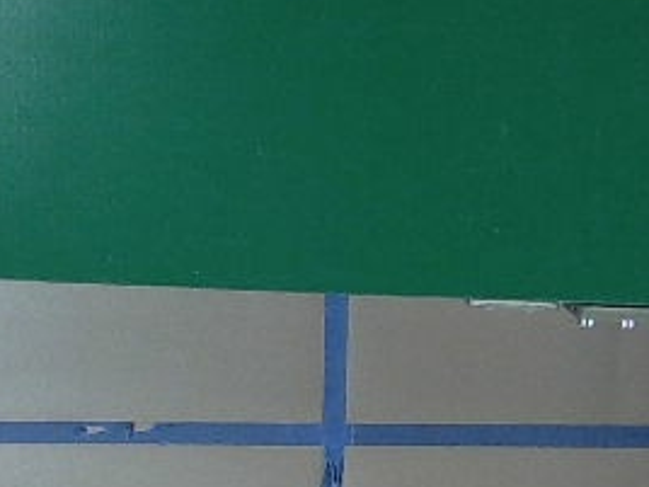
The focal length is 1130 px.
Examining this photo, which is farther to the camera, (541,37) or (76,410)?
(76,410)

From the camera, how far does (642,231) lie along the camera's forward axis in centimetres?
40.7

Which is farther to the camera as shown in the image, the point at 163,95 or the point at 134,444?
the point at 134,444

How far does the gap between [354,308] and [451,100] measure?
0.12 metres

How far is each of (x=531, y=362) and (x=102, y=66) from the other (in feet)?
0.72

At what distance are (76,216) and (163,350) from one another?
0.10 m

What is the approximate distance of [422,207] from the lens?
1.329 ft

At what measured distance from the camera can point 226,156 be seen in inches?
15.84

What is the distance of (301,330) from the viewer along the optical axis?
0.48m

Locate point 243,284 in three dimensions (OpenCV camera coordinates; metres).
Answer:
(-0.029, 0.015, 0.406)

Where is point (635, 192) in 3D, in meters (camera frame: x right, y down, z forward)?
(0.111, -0.018, 0.406)

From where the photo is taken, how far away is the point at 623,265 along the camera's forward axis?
40.8 cm

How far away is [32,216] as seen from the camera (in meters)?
0.40

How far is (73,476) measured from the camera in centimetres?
49.2

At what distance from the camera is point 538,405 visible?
0.49 metres

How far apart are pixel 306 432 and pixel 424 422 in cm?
5.2

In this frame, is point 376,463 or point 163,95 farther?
point 376,463

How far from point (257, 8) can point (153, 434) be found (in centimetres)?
19.7

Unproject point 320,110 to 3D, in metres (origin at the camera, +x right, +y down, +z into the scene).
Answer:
(-0.001, -0.047, 0.401)

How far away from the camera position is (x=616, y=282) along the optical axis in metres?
0.41

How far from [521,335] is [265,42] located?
0.576 feet
